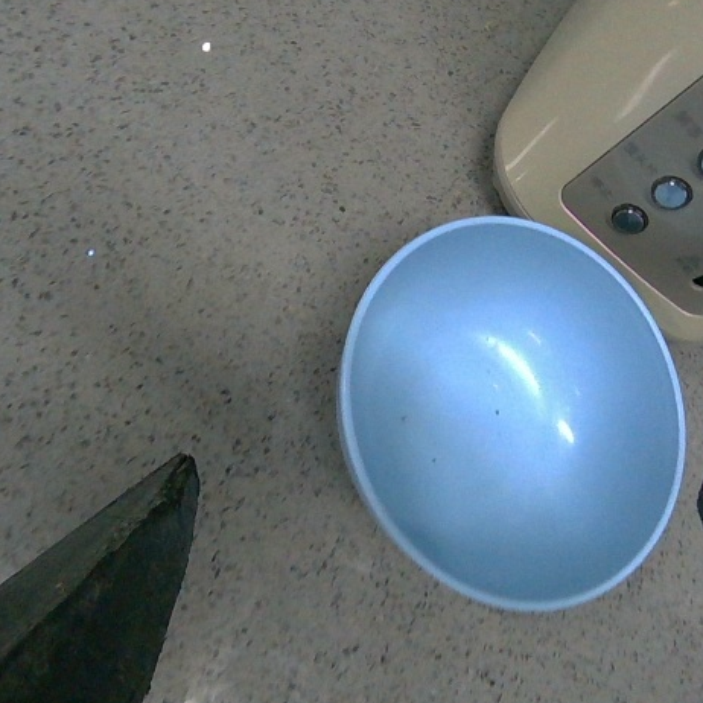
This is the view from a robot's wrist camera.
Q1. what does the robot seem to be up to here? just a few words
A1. possibly reaching for a bowl

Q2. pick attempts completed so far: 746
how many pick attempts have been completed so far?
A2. 746 pick attempts have been completed so far.

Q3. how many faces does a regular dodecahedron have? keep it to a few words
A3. twelve faces

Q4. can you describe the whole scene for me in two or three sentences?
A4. a shiny light blue bowl sits empty on a speckled grey surface. next to it at the top right is part of a cream-coloured appliance with a grey panel and round buttons. a dark pointed shape, likely a gripper finger, pokes in from the bottom left.

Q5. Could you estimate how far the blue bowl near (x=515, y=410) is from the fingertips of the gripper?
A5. It's 16.7 centimetres.

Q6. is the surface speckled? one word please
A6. yes

